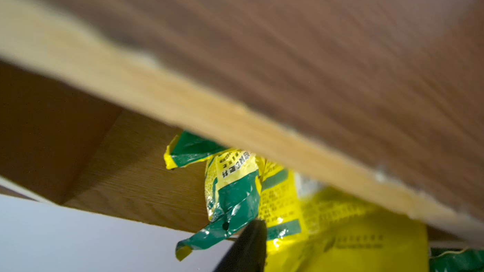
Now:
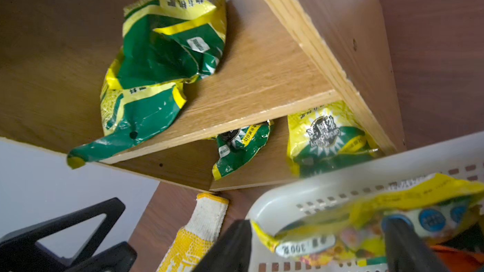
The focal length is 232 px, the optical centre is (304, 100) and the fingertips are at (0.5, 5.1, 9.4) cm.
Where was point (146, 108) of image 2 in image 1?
[237, 193]
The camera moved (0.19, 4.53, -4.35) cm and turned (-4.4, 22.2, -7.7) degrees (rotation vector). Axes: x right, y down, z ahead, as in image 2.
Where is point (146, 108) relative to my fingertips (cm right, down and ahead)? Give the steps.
In image 1: (237, 193)
Lens distortion: small, but non-square pixels can throw off triangulation
Depth by eye ≈ 23.1 cm
Right of the camera = (x − centre x) × depth ÷ focal length = (146 − 304) × 23.1 ÷ 232 = -15.7 cm
Down from the camera = (y − centre y) × depth ÷ focal length = (108 − 100) × 23.1 ÷ 232 = 0.8 cm
Offset = (right, down, depth) − fingertips = (-15.7, 0.8, 23.1) − (0.5, 5.1, 9.4) = (-16.2, -4.3, 13.7) cm
Would the fingertips close on that exact spot? no
